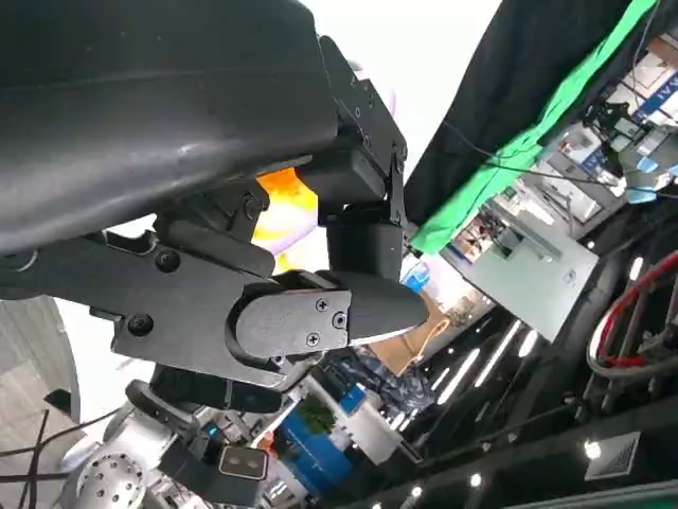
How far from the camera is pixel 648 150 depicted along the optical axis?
1035 millimetres

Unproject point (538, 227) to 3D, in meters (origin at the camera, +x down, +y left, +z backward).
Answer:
(-0.103, -0.692, -1.484)

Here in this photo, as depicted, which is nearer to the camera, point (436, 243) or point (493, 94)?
point (493, 94)

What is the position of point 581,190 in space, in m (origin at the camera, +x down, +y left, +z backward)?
(-0.700, -2.503, -4.389)

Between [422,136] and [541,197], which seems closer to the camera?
[422,136]

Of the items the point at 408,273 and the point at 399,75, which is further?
the point at 408,273

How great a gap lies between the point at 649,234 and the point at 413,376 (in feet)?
11.674

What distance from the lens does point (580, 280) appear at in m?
1.440

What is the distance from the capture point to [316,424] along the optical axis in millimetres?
5102

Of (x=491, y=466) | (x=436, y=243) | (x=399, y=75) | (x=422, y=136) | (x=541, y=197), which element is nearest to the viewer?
(x=399, y=75)

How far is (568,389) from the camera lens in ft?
10.830

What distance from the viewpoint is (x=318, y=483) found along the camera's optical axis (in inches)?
201.01

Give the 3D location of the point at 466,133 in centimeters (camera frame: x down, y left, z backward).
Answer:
(-25.7, -25.3, -86.6)

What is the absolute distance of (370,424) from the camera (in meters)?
4.952

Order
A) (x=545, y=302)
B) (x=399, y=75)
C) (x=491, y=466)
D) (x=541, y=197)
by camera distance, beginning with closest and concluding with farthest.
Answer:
(x=399, y=75) → (x=545, y=302) → (x=491, y=466) → (x=541, y=197)

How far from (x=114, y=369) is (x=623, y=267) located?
4.727 metres

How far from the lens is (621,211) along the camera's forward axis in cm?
449.3

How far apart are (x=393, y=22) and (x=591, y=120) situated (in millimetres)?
1030

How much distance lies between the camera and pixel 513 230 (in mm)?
1504

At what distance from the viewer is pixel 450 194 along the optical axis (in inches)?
38.03

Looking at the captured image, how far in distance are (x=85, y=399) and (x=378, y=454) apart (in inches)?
199.48

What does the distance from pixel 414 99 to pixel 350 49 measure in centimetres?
20.9

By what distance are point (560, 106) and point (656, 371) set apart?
2.285 m
